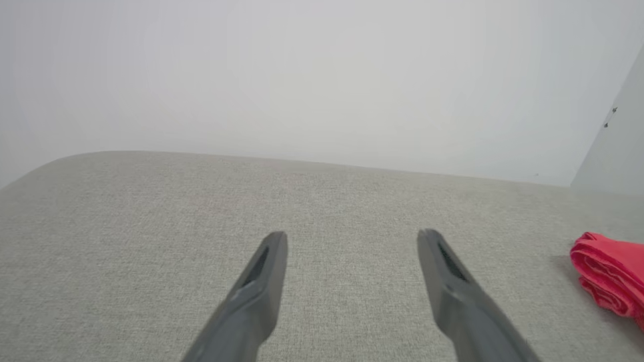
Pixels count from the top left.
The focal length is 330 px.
- Depth order question: does the point at x=362, y=330 come after the point at x=99, y=149 going away from the camera?
= No
- How far off is the point at x=135, y=31 from whoever took this picture in centimeters? Just the number.
= 58.9
- Need the farther of the point at x=458, y=105 and the point at x=460, y=327 from the camera.
= point at x=458, y=105
- how far away is the point at x=342, y=139 from the camera in this shot
Give it in centimeters. Just the number.
= 69.6
- depth from camera for the point at x=1, y=312
Give it in centimeters. Just the number.
= 24.3
